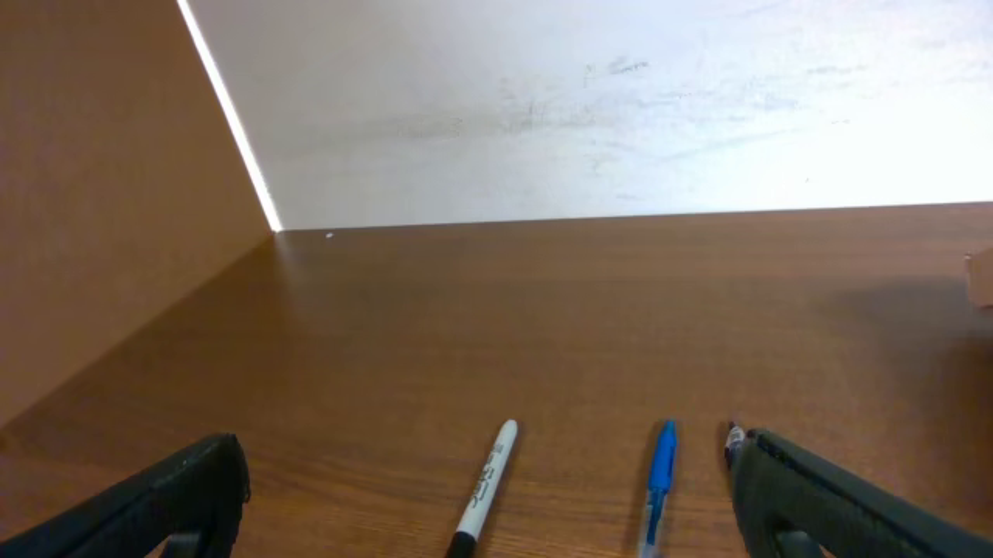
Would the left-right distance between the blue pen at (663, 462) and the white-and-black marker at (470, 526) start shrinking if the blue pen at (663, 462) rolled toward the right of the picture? no
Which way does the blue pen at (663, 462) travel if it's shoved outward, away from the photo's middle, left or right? right
